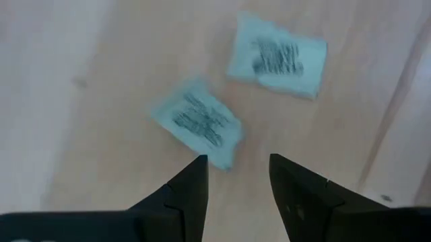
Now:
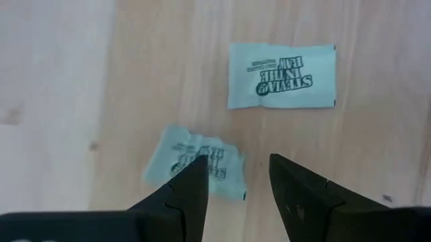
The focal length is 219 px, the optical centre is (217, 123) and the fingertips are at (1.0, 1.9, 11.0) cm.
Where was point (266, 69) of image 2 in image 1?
[266, 49]
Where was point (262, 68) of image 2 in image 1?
[263, 46]
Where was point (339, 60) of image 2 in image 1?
[327, 56]
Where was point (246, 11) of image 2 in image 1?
out of view
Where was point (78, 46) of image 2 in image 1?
out of view
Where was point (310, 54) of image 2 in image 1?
[305, 44]
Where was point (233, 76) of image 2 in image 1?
[236, 47]
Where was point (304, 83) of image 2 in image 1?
[296, 71]
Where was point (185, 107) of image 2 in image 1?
[187, 66]
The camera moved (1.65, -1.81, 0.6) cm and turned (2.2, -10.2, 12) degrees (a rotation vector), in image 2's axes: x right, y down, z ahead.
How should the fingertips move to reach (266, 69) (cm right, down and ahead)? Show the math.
In image 1: (266, 49)
Lens distortion: small
Corrected for the turn = (266, 49) rotated by (-2.2, 10.2, -12) degrees = (291, 42)
Disparity in y = 42 - 69 = -27 px
Pixels from centre = 42 - 123 = -81 px
Depth = (focal length * move down - pixels from centre * move ahead) / disparity = (219 * (-1.81) - (-81) * 0.6) / (-27) = (-396.39 - (-48.6)) / (-27) = -347.79 / (-27) = 12.9 cm
Right of the camera = (x - centre x) * depth / focal length = (266 - 217) * 12.9 / 219 = 2.9 cm
Down from the camera = (y - centre y) * depth / focal length = (69 - 123) * 12.9 / 219 = -3.2 cm
Offset = (right, down, depth) - fingertips = (2.9, -3.2, 12.9) - (1.0, 1.9, 11.0) = (1.9, -5.1, 1.9) cm
Is that point where the fingertips would close? no
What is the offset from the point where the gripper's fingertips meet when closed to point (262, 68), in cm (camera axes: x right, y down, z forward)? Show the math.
In image 1: (263, 46)
Lens distortion: small
Corrected for the turn = (263, 46) rotated by (-2.2, 10.2, -12) degrees = (287, 40)
Disparity in y = 40 - 68 = -28 px
Pixels from centre = 40 - 123 = -83 px
Depth = (focal length * move down - pixels from centre * move ahead) / disparity = (219 * (-1.81) - (-83) * 0.6) / (-28) = (-396.39 - (-49.8)) / (-28) = -346.59 / (-28) = 12.4 cm
Right of the camera = (x - centre x) * depth / focal length = (262 - 217) * 12.4 / 219 = 2.5 cm
Down from the camera = (y - centre y) * depth / focal length = (68 - 123) * 12.4 / 219 = -3.1 cm
Offset = (right, down, depth) - fingertips = (2.5, -3.1, 12.4) - (1.0, 1.9, 11.0) = (1.5, -5.0, 1.4) cm
Is that point where the fingertips would close? no
